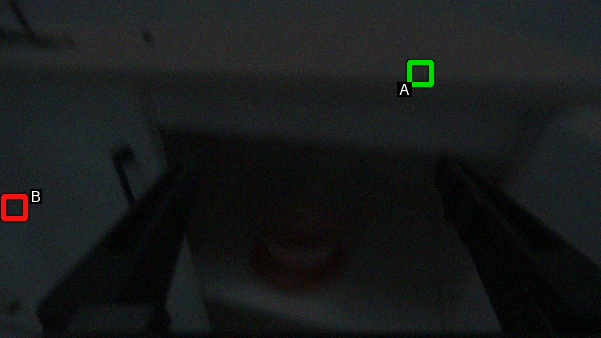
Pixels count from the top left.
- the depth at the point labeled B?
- 49.6 centimeters
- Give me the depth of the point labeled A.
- 22.6 centimeters
